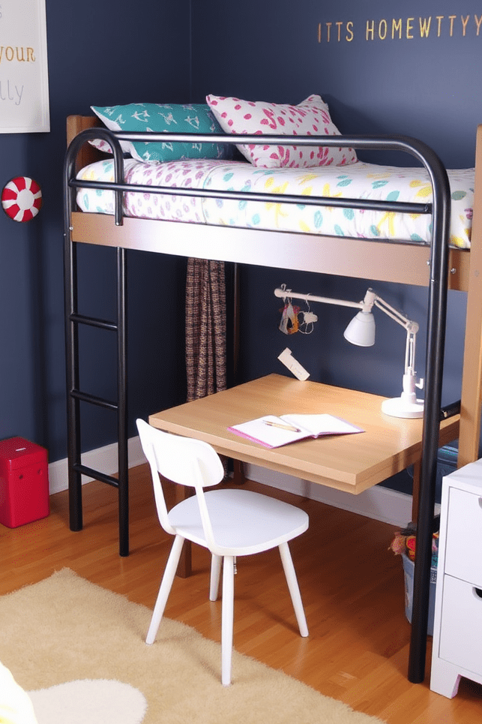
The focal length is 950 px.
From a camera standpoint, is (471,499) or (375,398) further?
(375,398)

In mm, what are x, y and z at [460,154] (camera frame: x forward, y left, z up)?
(3124, -722, 680)

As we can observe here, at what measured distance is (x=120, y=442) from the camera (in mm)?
3236

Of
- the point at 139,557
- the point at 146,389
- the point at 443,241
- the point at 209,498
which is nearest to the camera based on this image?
the point at 443,241

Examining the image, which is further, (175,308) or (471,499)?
(175,308)

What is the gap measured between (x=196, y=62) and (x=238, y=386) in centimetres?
149

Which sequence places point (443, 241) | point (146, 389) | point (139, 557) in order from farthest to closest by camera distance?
point (146, 389), point (139, 557), point (443, 241)

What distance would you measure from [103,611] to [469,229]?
1.55 meters

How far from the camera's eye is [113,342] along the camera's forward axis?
3915mm

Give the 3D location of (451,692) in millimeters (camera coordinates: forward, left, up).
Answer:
(2453, -543, -852)

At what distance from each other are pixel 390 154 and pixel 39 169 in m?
1.28

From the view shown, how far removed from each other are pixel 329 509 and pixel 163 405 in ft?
2.95

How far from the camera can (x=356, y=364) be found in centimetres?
356

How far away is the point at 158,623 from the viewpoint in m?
2.69

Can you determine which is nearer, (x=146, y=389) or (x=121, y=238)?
(x=121, y=238)

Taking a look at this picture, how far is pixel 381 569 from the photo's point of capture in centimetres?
318

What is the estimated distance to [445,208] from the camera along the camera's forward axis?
226 centimetres

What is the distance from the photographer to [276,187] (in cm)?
264

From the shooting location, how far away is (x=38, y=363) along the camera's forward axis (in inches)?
144

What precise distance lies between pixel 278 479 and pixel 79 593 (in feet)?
3.79

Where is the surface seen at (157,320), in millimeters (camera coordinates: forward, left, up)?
(4033, 352, 175)

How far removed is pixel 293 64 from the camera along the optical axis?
356cm

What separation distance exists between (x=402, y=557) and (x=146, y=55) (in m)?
2.19
